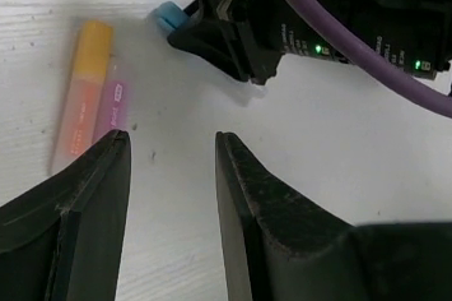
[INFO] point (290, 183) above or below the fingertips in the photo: Below
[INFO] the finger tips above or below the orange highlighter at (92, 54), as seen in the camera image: Below
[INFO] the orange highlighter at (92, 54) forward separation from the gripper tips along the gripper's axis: 0.164 m
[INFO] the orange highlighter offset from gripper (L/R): Left by 0.065 m
